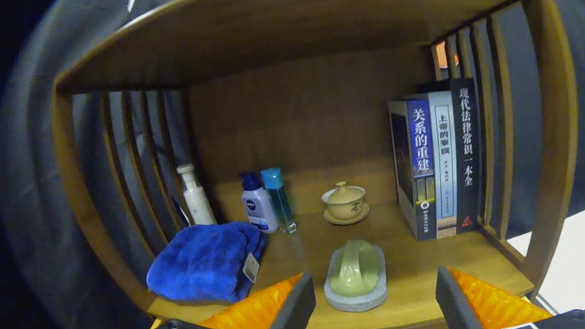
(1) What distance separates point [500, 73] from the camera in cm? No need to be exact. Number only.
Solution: 21
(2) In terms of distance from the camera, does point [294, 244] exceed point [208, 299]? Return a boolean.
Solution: True
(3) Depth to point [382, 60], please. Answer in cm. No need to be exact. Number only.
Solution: 49
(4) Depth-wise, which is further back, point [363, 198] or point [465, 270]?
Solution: point [363, 198]
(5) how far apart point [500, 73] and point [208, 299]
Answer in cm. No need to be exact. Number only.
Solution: 51
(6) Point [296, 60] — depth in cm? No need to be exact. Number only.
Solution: 52
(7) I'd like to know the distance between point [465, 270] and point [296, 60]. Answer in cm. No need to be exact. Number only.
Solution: 54
